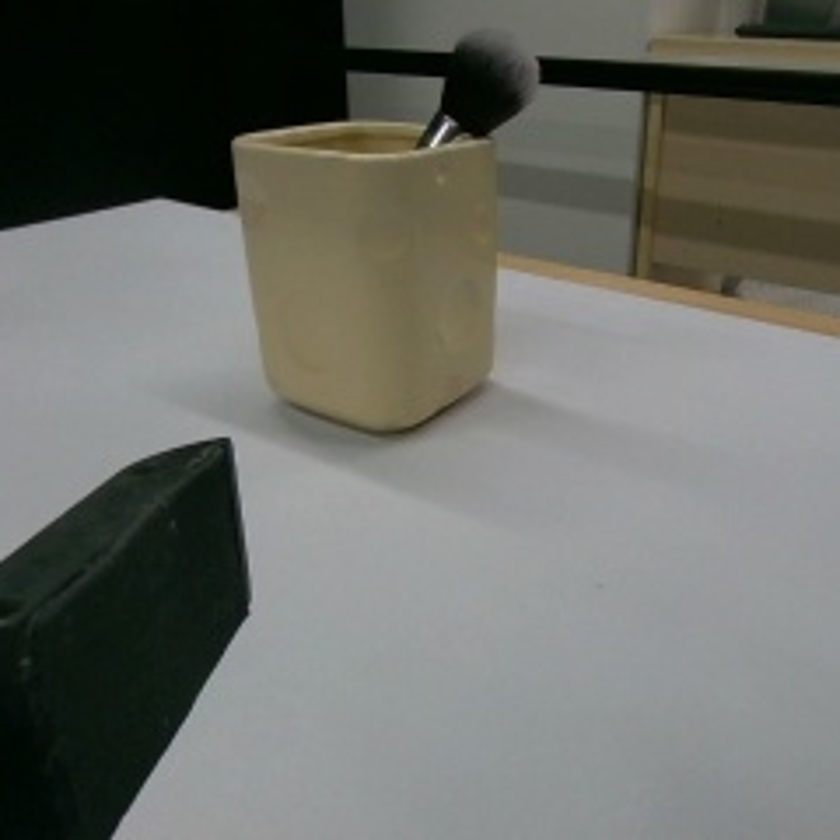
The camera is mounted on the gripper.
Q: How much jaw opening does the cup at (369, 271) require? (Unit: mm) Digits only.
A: 97
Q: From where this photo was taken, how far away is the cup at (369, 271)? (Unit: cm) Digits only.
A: 27
